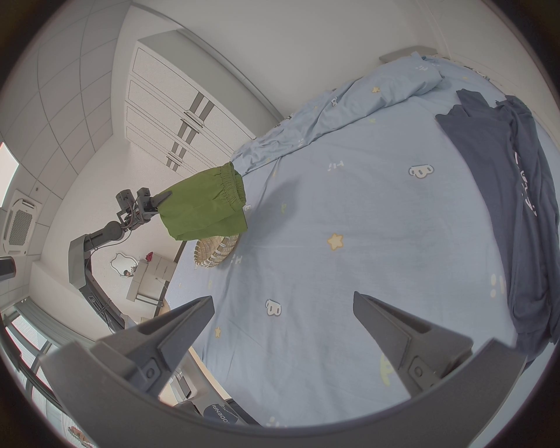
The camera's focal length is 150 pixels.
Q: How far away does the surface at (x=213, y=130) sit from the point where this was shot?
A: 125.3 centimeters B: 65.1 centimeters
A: A
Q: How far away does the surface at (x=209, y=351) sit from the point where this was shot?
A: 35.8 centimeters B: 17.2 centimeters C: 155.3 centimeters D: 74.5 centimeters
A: A
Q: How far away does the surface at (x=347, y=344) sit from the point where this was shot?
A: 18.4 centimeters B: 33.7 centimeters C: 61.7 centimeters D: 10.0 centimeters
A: A
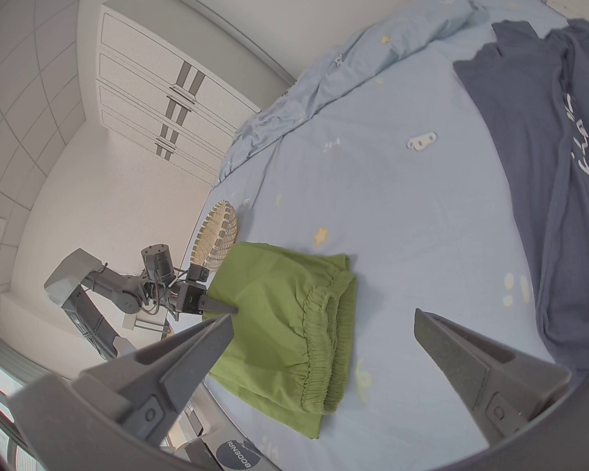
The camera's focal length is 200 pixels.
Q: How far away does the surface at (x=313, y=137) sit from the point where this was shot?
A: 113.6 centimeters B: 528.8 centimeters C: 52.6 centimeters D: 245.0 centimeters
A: C
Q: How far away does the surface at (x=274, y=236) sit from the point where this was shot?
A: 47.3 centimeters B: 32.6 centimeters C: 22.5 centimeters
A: A
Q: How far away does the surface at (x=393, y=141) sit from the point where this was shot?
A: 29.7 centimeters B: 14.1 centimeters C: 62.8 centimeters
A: A
